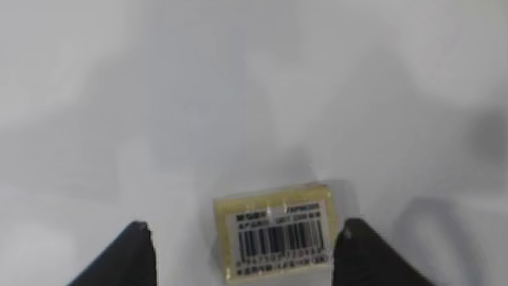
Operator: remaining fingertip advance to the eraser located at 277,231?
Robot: 17 mm.
